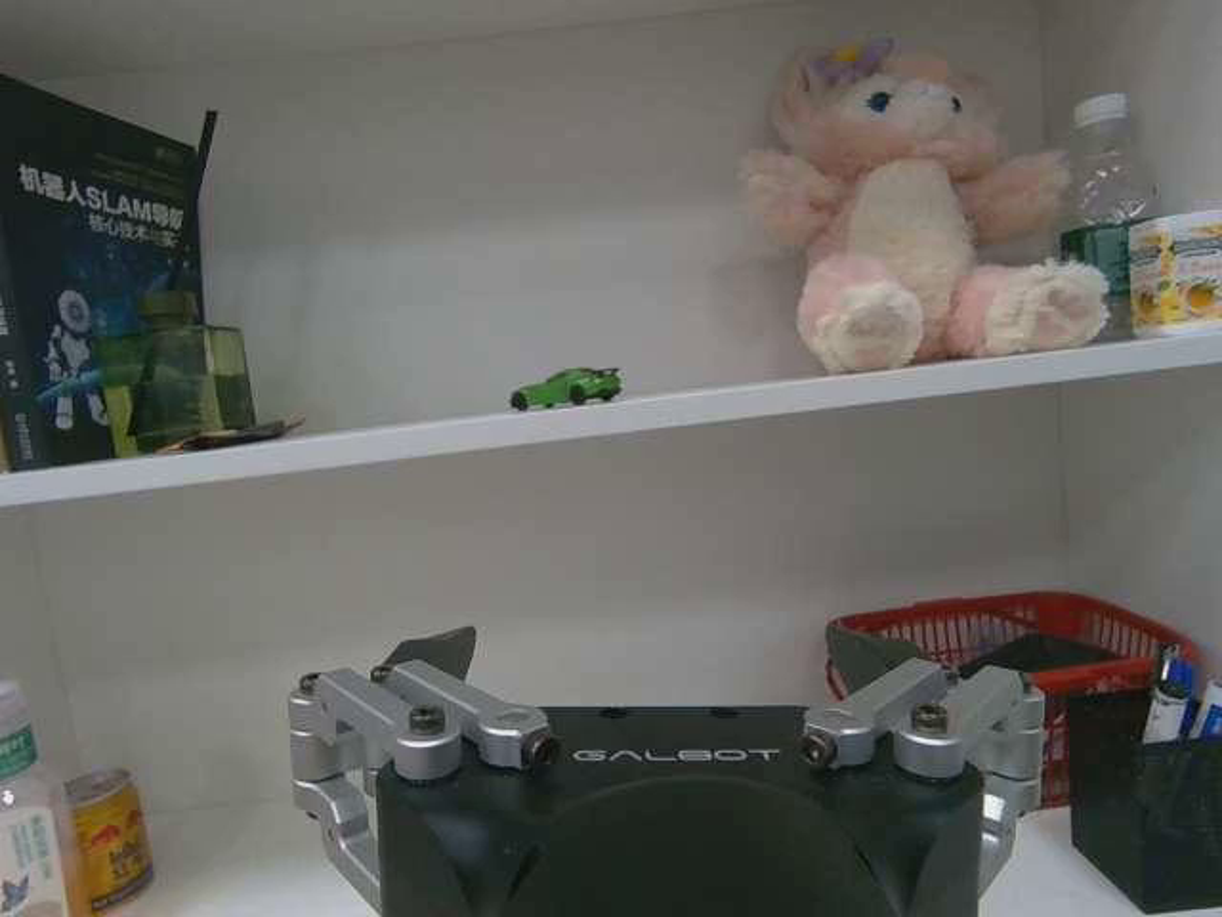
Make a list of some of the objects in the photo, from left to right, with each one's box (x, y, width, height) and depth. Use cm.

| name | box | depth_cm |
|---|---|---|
| dark blue book | [0, 76, 199, 394] | 55.2 |
| yellow drink can | [67, 770, 86, 143] | 57.7 |
| green glass bottle | [97, 290, 159, 167] | 54.7 |
| green toy car | [510, 369, 112, 42] | 50.1 |
| pink plush toy | [743, 42, 364, 331] | 56.4 |
| red plastic basket | [834, 592, 363, 216] | 70.9 |
| clear plastic bottle | [1062, 94, 95, 248] | 54.7 |
| black mesh pen holder | [1067, 692, 155, 221] | 44.9 |

